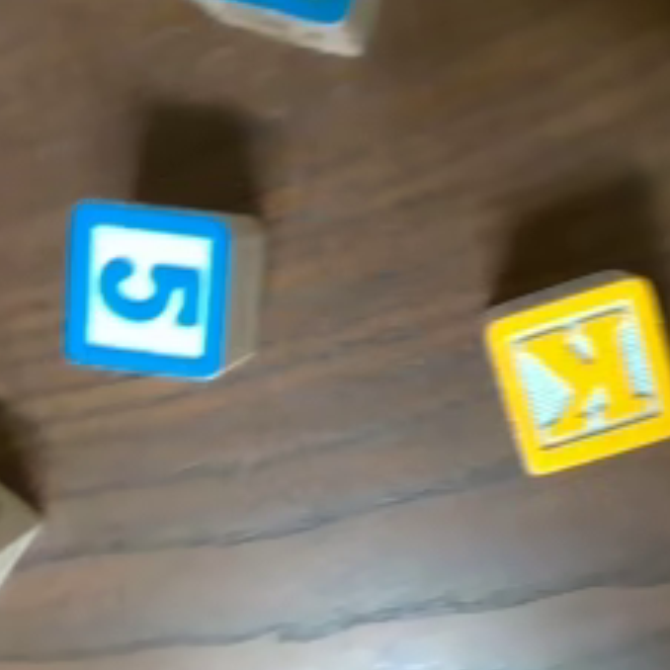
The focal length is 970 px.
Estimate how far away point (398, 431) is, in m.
0.212
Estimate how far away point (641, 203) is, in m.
0.196
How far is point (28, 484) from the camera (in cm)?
22.2
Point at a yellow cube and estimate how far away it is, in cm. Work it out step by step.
Location: (576, 339)
Edges: (560, 285), (610, 455)
Apparent span = sqrt((610 - 560)^2 + (455 - 285)^2) = 177 px
True span ≈ 3.3 cm
Depth = focal length * true span / apparent span = 970 * 3.3 / 177 = 18.1 cm
